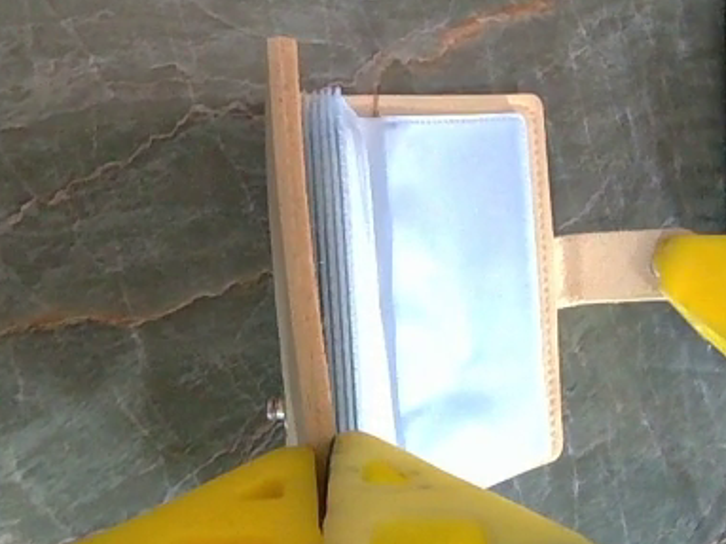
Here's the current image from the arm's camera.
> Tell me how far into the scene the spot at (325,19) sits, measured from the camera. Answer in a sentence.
The distance between the lens and the spot at (325,19) is 16.8 centimeters.
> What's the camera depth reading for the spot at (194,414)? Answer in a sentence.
The spot at (194,414) is at a depth of 15.1 centimeters.
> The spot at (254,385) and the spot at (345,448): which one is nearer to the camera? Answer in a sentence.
Between the spot at (254,385) and the spot at (345,448), the one closer to the camera is the spot at (345,448).
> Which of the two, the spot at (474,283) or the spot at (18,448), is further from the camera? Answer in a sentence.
Between the spot at (474,283) and the spot at (18,448), the more distant from the lens is the spot at (474,283).
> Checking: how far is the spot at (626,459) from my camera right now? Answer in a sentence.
In camera coordinates, the spot at (626,459) has a depth of 25.8 centimeters.
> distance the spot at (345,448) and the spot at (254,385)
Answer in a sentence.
The spot at (345,448) and the spot at (254,385) sit about 7.5 centimeters from each other.
